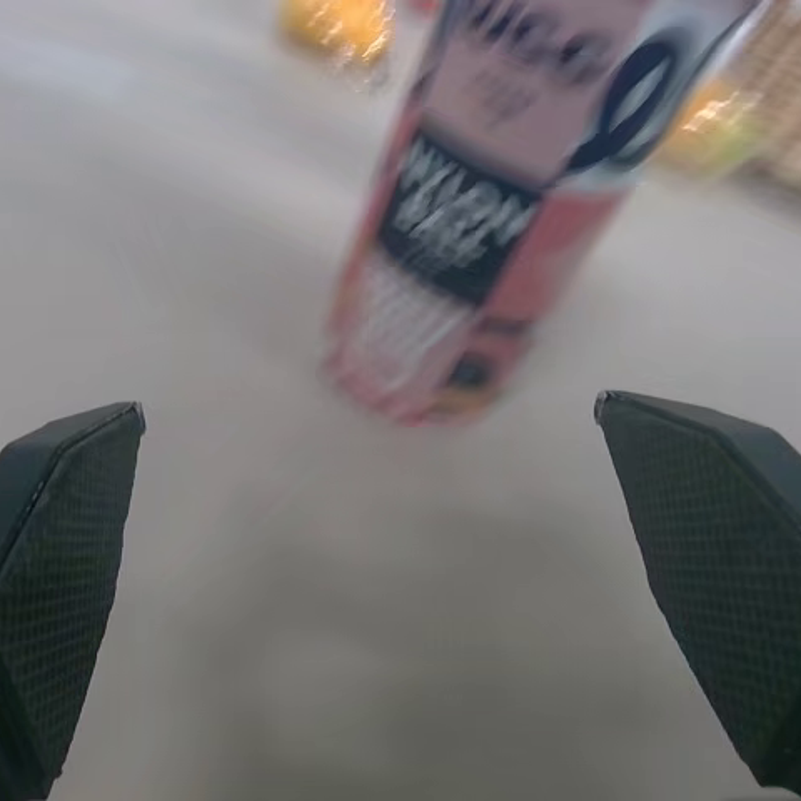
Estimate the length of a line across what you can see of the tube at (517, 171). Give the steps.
True span ~ 6.2 cm
Edges: (405, 95), (601, 229)
Apparent span = sqrt((601 - 405)**2 + (229 - 95)**2) = 237 px
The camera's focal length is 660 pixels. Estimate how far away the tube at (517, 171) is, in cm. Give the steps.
Distance = focal length * true span / apparent span = 660 * 6.2 / 237 = 17.3 cm
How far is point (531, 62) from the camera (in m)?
0.14
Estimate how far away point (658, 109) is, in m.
0.15
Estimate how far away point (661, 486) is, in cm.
8.6
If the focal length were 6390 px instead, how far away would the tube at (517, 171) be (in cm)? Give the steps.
Distance = focal length * true span / apparent span = 6390 * 6.2 / 237 = 167.2 cm
